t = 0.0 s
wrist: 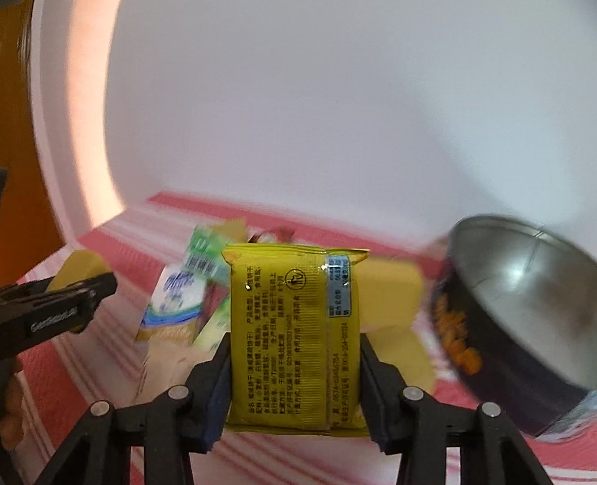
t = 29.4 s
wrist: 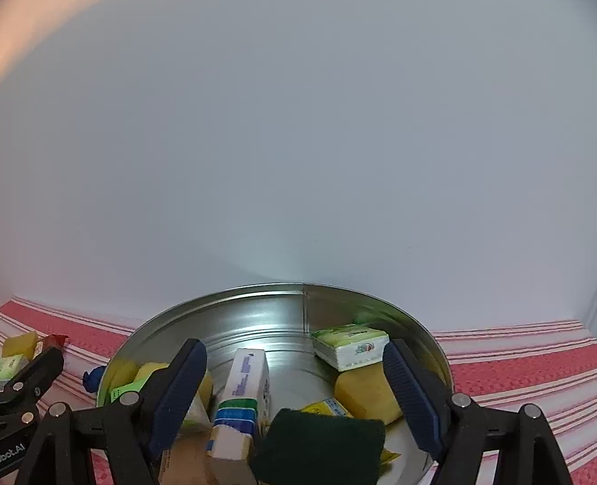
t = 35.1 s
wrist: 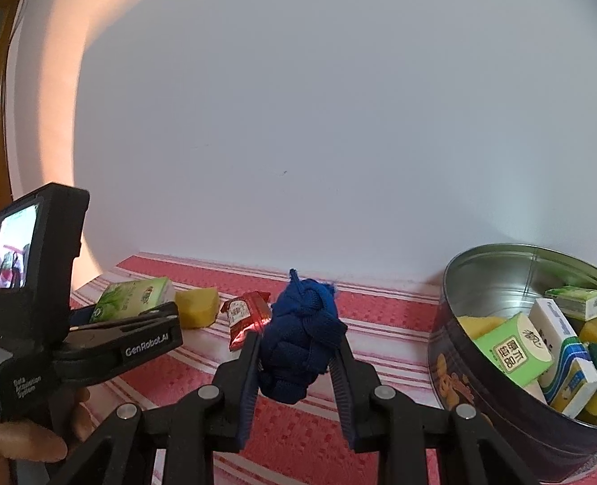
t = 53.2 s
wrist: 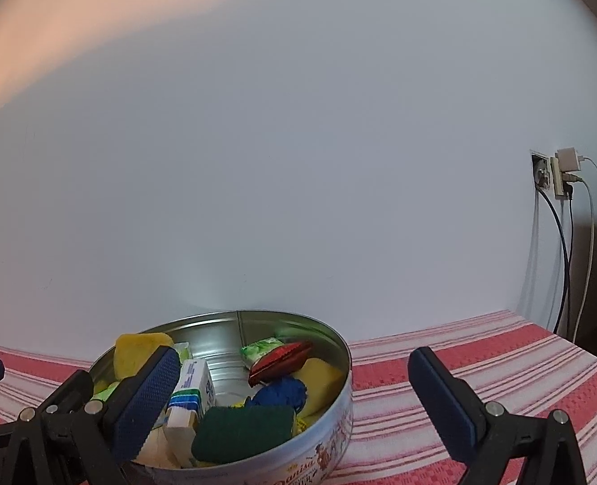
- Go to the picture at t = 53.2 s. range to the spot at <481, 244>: 0.368 m
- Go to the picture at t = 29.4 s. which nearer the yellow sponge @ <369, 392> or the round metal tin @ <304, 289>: the yellow sponge
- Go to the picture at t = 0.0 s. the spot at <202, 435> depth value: 0.056 m
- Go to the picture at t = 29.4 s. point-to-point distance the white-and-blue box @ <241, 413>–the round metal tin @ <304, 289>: 0.168 m
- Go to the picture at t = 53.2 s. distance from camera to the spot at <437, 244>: 0.366 m
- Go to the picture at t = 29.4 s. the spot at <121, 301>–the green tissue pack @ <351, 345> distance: 0.349 m
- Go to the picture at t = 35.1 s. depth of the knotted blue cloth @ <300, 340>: 0.106 m
